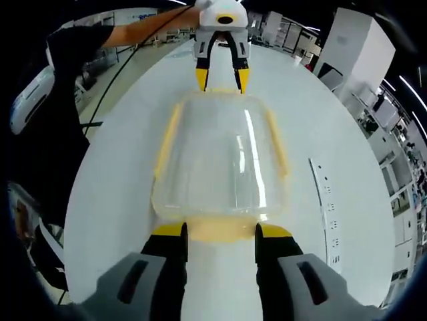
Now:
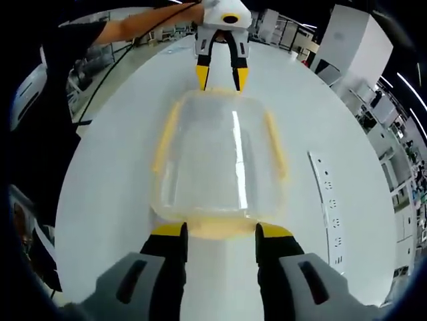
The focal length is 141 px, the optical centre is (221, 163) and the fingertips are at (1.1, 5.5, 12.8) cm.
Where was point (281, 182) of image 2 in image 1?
[283, 179]
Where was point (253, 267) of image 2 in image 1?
[252, 268]
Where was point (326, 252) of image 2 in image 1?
[324, 252]
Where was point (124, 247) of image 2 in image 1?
[126, 247]
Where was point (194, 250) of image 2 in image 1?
[194, 250]
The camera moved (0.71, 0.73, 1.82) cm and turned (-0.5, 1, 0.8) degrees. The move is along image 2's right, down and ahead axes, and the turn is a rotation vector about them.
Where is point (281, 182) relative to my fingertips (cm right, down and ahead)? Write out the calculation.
Same point in image 1: (283, 179)
Lens distortion: small
Without the rotation = (283, 179) rotated by (0.5, -1, -0.8) degrees = (280, 177)
Parallax in y = 177 − 182 = -5 px, too small to triangulate
Depth ≈ 23.3 cm
Right of the camera ≈ 10.7 cm
Down from the camera ≈ 3.3 cm
From the fingertips = (right, down, depth) − fingertips = (10.7, 3.3, 23.3) − (1.1, 5.5, 12.8) = (9.6, -2.2, 10.5) cm
Between the fingers? no
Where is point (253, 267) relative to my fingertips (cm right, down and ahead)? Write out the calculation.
Same point in image 1: (252, 268)
Lens distortion: too large to triangulate
Depth ≈ 15.6 cm
Right of the camera ≈ 4.5 cm
Down from the camera ≈ 14.6 cm
From the fingertips = (right, down, depth) − fingertips = (4.5, 14.6, 15.6) − (1.1, 5.5, 12.8) = (3.4, 9.1, 2.8) cm
Between the fingers? no
